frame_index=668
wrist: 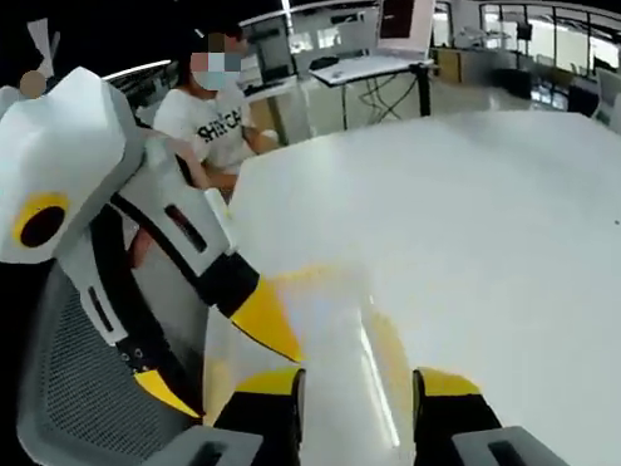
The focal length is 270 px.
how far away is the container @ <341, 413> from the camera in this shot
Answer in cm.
~17.4 centimeters
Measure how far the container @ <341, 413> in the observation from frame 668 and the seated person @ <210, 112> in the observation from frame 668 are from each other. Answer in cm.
~82.8 centimeters
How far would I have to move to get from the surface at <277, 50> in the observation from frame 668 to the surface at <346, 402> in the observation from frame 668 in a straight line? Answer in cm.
~525.9 centimeters
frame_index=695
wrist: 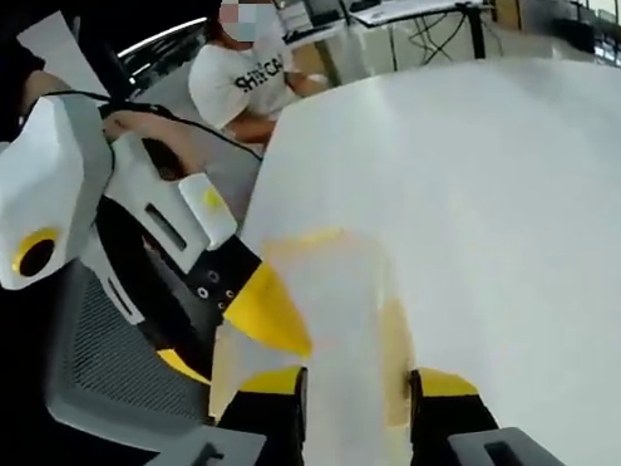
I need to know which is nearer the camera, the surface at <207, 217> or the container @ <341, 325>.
the surface at <207, 217>
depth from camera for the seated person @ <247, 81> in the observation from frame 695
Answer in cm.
~68.5 centimeters
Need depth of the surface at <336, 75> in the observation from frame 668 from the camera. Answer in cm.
~55.3 centimeters
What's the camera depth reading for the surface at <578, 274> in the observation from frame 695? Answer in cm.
~13.3 centimeters
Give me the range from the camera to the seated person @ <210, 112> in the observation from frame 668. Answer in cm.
~72.5 centimeters
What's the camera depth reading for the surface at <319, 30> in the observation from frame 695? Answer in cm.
~145.6 centimeters
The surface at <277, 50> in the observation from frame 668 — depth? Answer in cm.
~405.1 centimeters
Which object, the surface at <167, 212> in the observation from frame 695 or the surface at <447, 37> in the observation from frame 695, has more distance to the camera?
the surface at <447, 37> in the observation from frame 695
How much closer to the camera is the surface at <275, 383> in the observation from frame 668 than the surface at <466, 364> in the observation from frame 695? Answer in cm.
5.6 centimeters
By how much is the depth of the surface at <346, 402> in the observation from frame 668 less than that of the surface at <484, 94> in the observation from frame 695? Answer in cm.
14.8 centimeters
